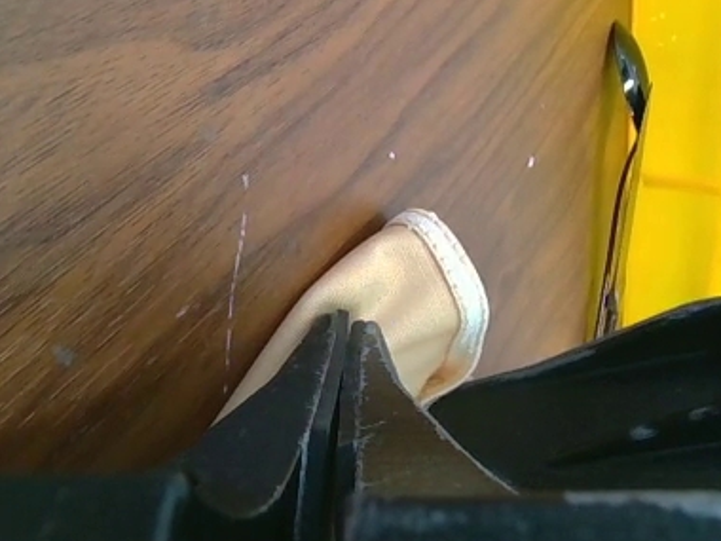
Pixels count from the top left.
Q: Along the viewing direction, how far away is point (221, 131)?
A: 0.121 m
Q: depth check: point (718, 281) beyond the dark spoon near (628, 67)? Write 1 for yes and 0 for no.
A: 1
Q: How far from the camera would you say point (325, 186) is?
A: 0.151 m
